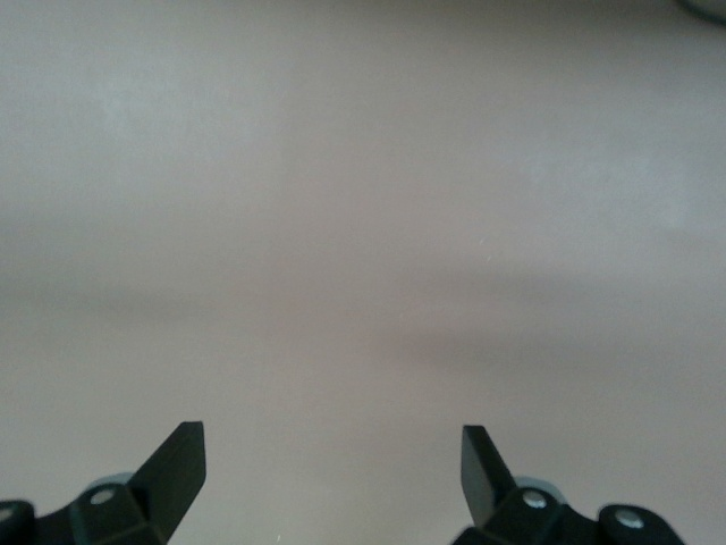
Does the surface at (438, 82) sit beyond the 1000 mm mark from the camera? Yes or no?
no
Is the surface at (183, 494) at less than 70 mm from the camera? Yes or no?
no
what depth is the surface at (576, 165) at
Measured from the camera, the surface at (576, 165) is 515 mm away.
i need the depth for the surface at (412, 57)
The surface at (412, 57) has a depth from the camera of 487 mm.
